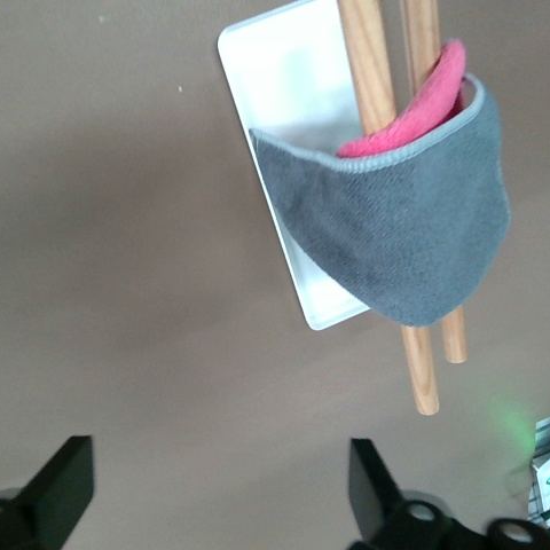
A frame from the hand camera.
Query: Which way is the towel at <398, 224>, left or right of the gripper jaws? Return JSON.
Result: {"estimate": "right"}
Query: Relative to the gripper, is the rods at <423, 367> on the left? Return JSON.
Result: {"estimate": false}
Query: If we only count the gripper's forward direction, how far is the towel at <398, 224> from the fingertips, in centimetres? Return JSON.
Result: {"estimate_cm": 3.8}
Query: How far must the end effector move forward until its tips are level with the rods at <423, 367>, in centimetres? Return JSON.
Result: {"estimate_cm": 9.3}
